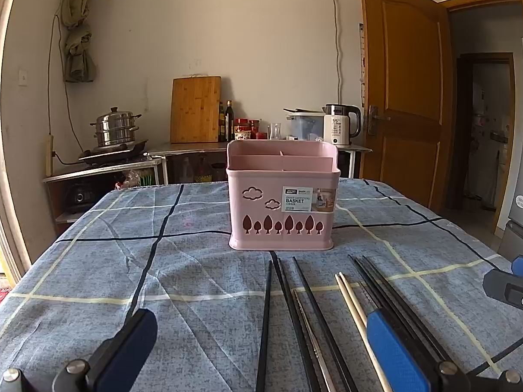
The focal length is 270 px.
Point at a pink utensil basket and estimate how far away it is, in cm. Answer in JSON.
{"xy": [281, 183], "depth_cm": 32.3}
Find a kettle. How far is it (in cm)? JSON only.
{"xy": [337, 121], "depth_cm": 124.6}
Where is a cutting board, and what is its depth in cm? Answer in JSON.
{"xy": [195, 95], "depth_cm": 144.0}
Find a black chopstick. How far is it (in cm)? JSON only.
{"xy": [315, 391], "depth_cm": 16.3}
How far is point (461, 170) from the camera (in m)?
2.51
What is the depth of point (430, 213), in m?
0.48
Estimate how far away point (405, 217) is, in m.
0.46
